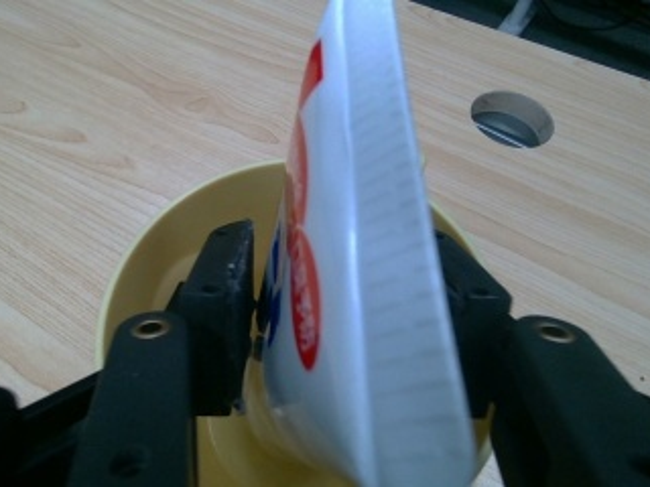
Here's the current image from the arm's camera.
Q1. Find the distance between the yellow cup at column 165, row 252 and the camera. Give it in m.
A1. 0.110 meters

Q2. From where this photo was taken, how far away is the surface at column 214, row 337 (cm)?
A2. 7.4 centimeters

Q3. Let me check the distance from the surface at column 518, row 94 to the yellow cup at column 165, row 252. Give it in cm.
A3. 26.5 centimeters

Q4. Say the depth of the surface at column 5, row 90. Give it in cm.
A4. 26.0 centimeters

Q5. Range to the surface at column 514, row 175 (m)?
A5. 0.254 meters

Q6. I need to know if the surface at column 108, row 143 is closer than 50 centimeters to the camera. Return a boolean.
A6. true

